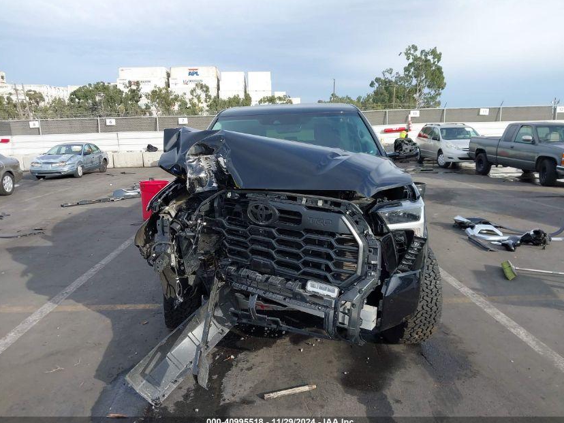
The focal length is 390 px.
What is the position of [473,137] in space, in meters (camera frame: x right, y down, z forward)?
(7.25, -2.81, 14.77)

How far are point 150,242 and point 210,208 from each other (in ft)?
1.85

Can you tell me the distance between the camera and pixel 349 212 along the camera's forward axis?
2.42 m

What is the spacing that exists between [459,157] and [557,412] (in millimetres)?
13871

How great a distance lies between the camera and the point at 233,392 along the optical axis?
281 cm

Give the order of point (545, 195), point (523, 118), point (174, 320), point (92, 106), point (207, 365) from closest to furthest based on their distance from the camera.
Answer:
1. point (207, 365)
2. point (174, 320)
3. point (545, 195)
4. point (523, 118)
5. point (92, 106)

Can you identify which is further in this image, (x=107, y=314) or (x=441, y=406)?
(x=107, y=314)

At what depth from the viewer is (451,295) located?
4364 millimetres

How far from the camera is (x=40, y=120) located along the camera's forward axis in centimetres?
2306

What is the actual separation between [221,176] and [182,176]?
350 millimetres

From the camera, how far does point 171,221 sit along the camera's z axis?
2.94m

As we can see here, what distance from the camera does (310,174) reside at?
2469 millimetres

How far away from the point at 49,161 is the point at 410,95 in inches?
1551

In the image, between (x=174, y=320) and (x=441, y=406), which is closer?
(x=441, y=406)

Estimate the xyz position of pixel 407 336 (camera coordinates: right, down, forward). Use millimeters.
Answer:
(1023, 1020, 3178)

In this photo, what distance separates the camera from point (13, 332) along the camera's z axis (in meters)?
3.81

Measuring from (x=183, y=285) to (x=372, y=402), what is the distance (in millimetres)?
1637

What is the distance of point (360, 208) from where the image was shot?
254 centimetres

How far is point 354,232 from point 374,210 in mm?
223

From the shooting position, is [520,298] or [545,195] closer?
[520,298]

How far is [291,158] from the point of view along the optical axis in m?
2.61

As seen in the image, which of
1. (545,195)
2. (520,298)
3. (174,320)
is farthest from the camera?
(545,195)

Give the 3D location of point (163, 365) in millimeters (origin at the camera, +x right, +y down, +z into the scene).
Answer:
(-832, 1083, 2757)
